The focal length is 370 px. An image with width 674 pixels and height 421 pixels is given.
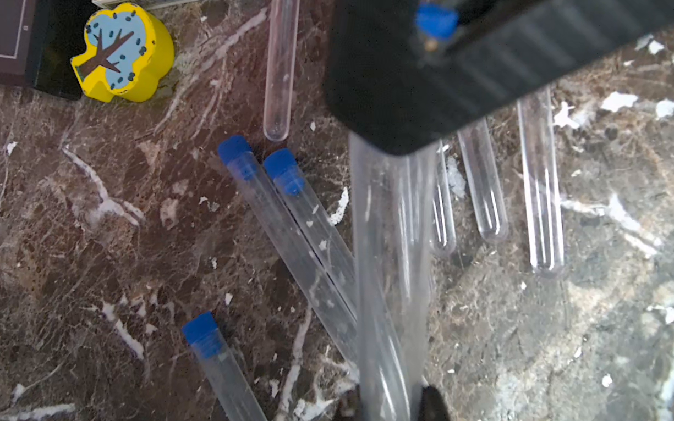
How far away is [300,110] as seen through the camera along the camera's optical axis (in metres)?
0.21

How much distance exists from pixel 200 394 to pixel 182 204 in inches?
3.93

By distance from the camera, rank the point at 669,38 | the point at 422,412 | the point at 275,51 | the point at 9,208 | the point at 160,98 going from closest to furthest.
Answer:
the point at 422,412
the point at 669,38
the point at 275,51
the point at 160,98
the point at 9,208

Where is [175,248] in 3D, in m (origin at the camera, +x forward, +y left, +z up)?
(0.227, 0.090, -0.020)

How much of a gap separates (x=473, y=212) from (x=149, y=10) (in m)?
0.22

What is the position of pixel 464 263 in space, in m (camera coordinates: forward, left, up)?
(0.178, -0.063, -0.024)

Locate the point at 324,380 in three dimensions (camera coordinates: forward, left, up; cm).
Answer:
(19.8, 0.5, -8.2)

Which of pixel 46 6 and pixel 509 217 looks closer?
pixel 509 217

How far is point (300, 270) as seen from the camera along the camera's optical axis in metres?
0.20

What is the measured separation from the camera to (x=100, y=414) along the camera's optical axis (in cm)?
23.9

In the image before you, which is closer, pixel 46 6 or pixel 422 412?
pixel 422 412

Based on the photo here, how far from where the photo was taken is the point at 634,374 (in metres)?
0.15

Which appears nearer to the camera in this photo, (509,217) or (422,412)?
(422,412)

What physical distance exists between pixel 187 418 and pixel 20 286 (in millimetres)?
136

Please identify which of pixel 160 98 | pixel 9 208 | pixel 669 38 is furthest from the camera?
pixel 9 208

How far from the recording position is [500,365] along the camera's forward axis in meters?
0.17

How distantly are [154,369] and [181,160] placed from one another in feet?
0.37

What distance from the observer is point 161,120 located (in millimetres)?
231

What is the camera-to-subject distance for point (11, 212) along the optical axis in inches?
10.37

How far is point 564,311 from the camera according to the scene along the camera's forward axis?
164mm

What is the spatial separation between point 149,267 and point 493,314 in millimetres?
192

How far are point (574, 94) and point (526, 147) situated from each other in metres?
0.03

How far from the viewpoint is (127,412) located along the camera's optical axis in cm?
23.4
